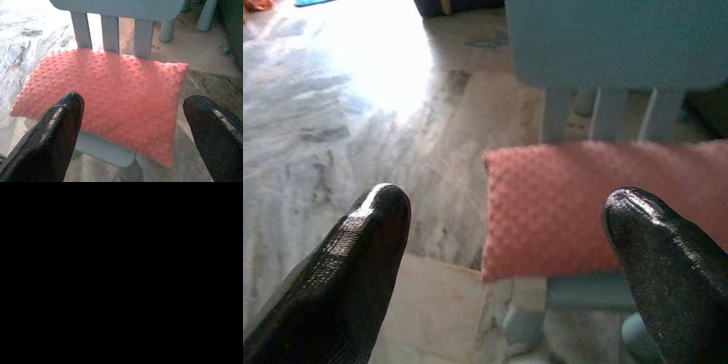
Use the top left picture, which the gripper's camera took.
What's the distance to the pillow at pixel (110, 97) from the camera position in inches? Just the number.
13.4
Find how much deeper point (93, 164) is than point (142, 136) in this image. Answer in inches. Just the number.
12.5
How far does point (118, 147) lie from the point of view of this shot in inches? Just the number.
14.3
